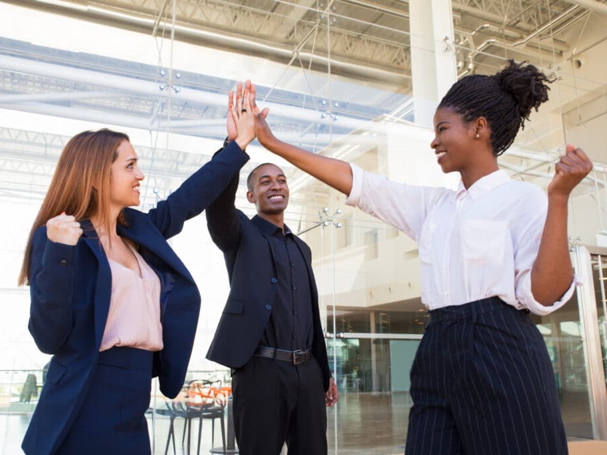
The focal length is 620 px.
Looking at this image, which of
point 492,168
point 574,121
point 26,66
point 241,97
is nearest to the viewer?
point 492,168

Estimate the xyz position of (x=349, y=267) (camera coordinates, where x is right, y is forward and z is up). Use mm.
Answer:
(364, 4900, -317)

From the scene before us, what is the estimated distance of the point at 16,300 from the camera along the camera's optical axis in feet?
12.8

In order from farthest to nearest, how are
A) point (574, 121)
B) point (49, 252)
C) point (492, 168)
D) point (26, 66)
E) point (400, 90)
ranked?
point (574, 121) > point (400, 90) > point (26, 66) > point (492, 168) > point (49, 252)

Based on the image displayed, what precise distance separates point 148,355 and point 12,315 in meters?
2.84

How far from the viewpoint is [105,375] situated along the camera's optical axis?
53.3 inches

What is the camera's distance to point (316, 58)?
538 cm

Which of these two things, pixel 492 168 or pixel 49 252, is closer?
pixel 49 252

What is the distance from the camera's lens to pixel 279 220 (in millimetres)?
2705

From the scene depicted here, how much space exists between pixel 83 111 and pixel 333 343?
247 centimetres

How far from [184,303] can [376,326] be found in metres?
3.56

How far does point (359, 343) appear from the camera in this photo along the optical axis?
484cm

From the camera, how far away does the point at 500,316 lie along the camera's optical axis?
1.30m

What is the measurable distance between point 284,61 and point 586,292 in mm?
3751

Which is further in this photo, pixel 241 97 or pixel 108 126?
pixel 108 126

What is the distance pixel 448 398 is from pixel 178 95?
12.4 ft

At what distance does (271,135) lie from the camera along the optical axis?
1692 mm

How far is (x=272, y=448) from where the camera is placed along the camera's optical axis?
7.21 ft

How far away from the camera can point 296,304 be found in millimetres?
2465

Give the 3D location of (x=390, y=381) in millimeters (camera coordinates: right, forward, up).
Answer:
(694, 4956, -1233)

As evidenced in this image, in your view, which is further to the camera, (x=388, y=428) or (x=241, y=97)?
(x=388, y=428)

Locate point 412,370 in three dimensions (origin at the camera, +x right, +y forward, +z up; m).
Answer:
(0.25, 1.42, -0.33)

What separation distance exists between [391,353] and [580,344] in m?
2.25
